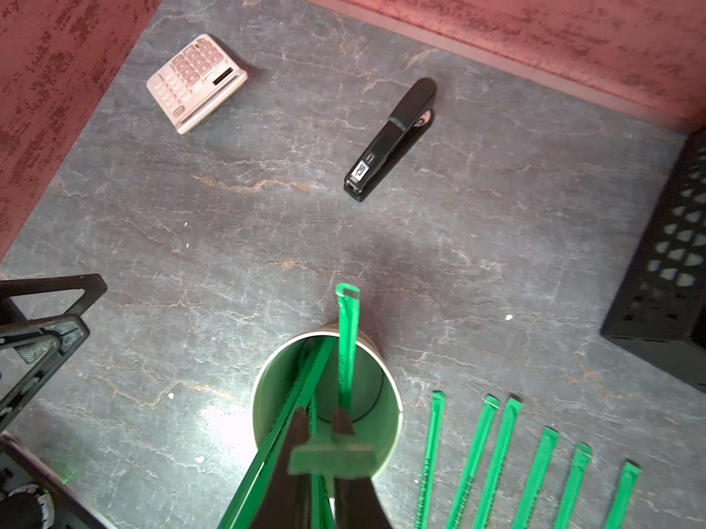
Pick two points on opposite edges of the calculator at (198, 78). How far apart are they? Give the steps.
Real size ≈ 11.8 cm
Edges: (163, 109), (227, 55)
Size in pixels = √((227 - 163)² + (109 - 55)²) = 84 px
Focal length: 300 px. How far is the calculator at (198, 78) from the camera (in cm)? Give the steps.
Distance = focal length × real size / size in pixels = 300 × 11.8 / 84 = 42.1 cm
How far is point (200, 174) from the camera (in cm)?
42.6
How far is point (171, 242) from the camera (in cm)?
41.4
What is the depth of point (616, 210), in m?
0.35
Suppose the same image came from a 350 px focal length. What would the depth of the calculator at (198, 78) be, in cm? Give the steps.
Distance = focal length × real size / size in pixels = 350 × 11.8 / 84 = 49.2 cm
